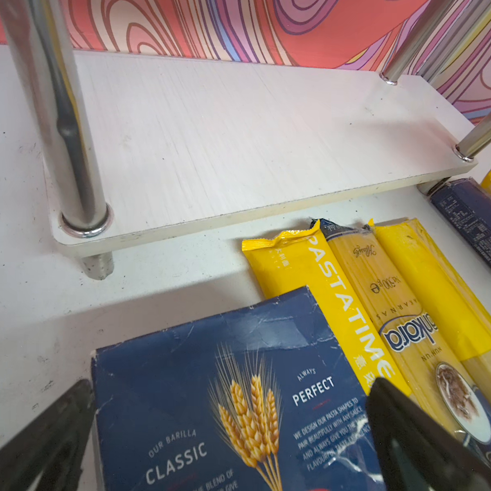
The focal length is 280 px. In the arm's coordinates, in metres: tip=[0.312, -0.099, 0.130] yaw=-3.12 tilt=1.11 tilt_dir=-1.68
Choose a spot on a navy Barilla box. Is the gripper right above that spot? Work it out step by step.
Navy Barilla box: pixel (217, 404)
Where the gripper would land: (200, 417)
Offset right in the image ≈ 0.008 m
Offset up in the image ≈ 0.005 m
Image right, in the arm's axes = (cos(yaw), sin(yaw)) = (cos(-3.12), sin(-3.12)) = (-1.000, -0.022)
Image up, in the arm's axes = (-sin(yaw), cos(yaw)) = (0.022, -1.000)
Move = offset right × image right + offset up × image up = 0.008 × (-1.000, -0.022) + 0.005 × (0.022, -1.000) = (-0.008, -0.005) m
Target = tip + move = (0.312, -0.099) + (-0.008, -0.005) = (0.304, -0.104) m
Length of the move = √((-0.008)² + (-0.005)²) = 0.009 m
Lined up (within 0.02 m)? 0.009 < 0.02, so yes
